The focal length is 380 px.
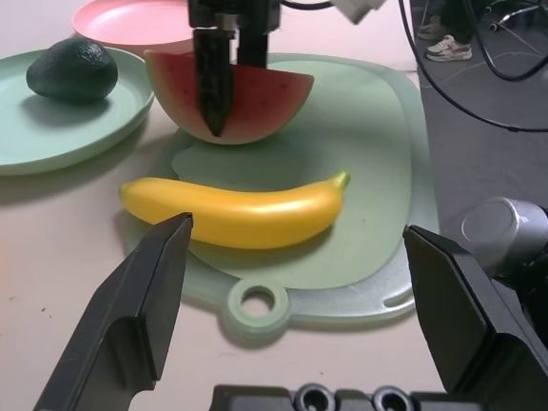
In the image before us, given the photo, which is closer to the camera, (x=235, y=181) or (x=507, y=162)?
(x=235, y=181)

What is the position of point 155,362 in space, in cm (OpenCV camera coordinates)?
(-2.8, 3.7, 8.7)

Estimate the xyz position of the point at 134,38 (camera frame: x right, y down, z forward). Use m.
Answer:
(-0.166, -0.199, 0.447)

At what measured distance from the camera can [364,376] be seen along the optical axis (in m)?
0.190

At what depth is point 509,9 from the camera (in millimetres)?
2327

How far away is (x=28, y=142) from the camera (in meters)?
0.316

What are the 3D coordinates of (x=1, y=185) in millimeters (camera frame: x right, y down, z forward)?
(-210, -15, 285)

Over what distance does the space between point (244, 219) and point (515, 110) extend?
6.201 feet

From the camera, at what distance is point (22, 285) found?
0.226m

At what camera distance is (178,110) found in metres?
0.281

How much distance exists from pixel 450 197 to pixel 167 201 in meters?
1.312

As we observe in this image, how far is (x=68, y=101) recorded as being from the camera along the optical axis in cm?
34.3

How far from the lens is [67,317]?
0.212 meters

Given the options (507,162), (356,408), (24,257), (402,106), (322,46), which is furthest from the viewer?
(507,162)

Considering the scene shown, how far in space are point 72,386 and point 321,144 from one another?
0.272 m

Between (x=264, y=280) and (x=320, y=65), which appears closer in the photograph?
(x=264, y=280)

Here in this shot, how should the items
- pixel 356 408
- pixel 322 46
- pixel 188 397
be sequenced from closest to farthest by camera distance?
pixel 356 408 → pixel 188 397 → pixel 322 46

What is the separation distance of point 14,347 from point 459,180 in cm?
146.6

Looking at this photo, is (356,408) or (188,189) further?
(188,189)

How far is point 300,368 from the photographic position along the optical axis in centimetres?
19.2

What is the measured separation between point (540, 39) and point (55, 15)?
2533mm

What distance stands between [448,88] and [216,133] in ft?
6.216

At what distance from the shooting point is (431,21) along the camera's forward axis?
2.129 m
